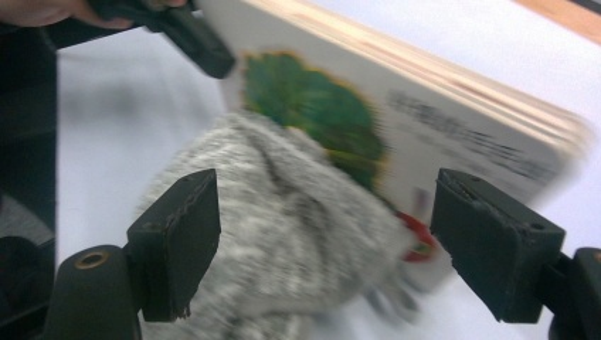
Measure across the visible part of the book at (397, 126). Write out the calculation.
Real size ~ 14.7 cm
Endpoints: (237, 59), (547, 189)
Apparent size = sqrt((547 - 237)**2 + (189 - 59)**2) = 336 px
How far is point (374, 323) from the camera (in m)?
0.173
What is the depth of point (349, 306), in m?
0.179
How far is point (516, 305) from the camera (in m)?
0.069
